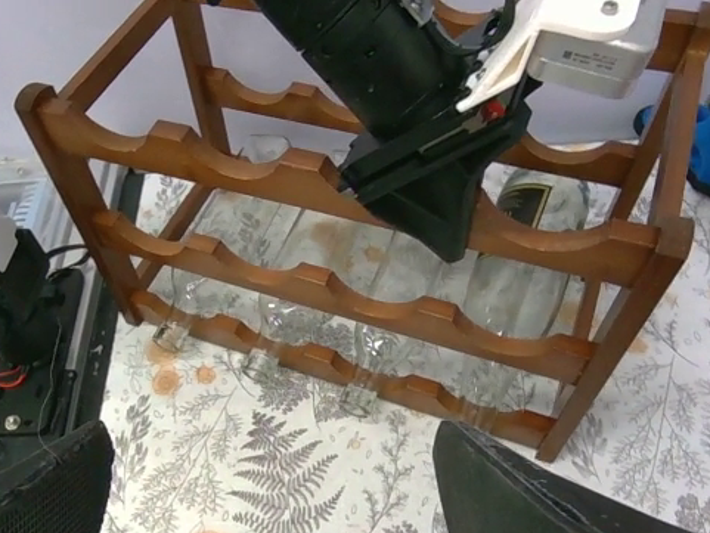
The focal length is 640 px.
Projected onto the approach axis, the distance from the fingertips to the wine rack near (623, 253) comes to seven inches.
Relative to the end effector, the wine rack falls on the right.
